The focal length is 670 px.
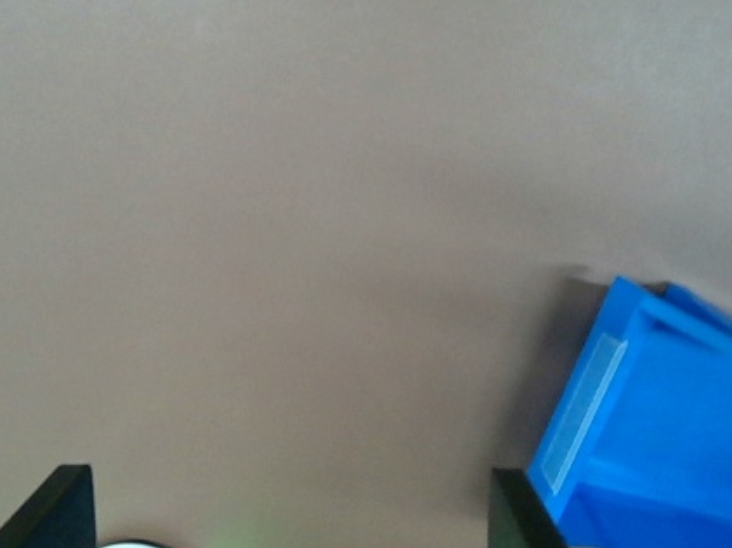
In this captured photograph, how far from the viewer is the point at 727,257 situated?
0.604 m

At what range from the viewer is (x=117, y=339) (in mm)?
607

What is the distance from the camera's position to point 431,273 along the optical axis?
598 millimetres

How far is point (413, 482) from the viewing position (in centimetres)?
66.7

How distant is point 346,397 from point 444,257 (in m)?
0.163

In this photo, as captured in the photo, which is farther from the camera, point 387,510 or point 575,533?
point 387,510

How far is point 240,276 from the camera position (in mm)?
593

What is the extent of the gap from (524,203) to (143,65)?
338 millimetres

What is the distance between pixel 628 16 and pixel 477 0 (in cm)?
12.1

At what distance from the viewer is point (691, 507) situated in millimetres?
678

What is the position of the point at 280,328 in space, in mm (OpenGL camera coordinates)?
(-79, -49, -610)

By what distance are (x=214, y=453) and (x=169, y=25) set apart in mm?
393

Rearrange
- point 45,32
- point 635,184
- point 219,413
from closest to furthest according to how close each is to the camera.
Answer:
point 45,32 < point 635,184 < point 219,413

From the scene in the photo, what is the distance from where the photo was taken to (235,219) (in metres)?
0.576

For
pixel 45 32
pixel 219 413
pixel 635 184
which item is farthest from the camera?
pixel 219 413

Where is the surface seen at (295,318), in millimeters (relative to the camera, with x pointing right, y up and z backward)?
(-64, -40, -607)

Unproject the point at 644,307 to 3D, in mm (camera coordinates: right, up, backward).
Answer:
(220, -27, -543)

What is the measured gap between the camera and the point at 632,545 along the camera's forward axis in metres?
0.612

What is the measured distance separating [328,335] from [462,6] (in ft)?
0.990

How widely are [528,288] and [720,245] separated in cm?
17.1

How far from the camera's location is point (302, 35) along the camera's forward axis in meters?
0.531

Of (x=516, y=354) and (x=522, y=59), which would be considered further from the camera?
(x=516, y=354)

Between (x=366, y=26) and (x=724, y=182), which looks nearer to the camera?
(x=366, y=26)
